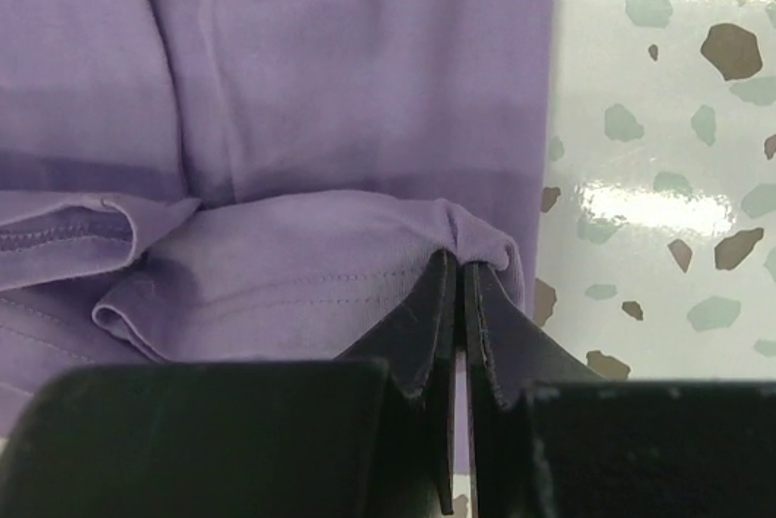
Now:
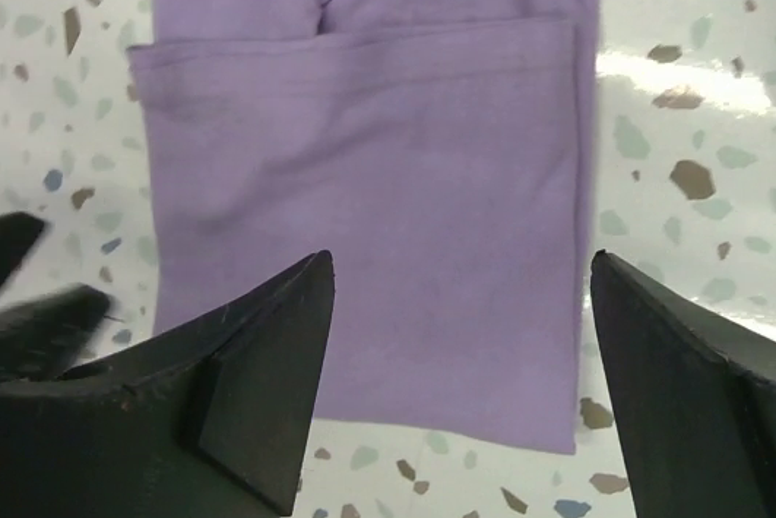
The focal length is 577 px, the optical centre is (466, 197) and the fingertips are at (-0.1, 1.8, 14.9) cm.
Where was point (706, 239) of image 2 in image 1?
[751, 133]
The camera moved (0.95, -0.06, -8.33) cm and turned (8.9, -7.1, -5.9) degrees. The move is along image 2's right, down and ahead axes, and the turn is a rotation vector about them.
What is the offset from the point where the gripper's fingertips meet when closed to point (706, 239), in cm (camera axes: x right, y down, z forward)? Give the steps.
In image 1: (751, 133)
Lens distortion: small
Corrected for the turn = (751, 133) rotated by (-8.9, 7.1, 5.9) degrees = (847, 257)
Disparity in x = 847 - 706 = 141 px
Pixels from centre = 847 - 466 = 381 px
Depth = (focal length × move right - pixels from centre × move ahead) / disparity = (577 × 0.95 - 381 × (-8.33)) / 141 = (548.15 - (-3173.73)) / 141 = 3721.88 / 141 = 26.4 cm
Right of the camera = (x - centre x) × depth / focal length = (706 - 466) × 26.4 / 577 = 11.0 cm
Down from the camera = (y - centre y) × depth / focal length = (239 - 197) × 26.4 / 577 = 1.9 cm
From the fingertips = (right, down, depth) - fingertips = (11.0, 1.9, 26.4) - (-0.1, 1.8, 14.9) = (11.1, 0.1, 11.5) cm
If I closed now, would that point be between the fingertips? no
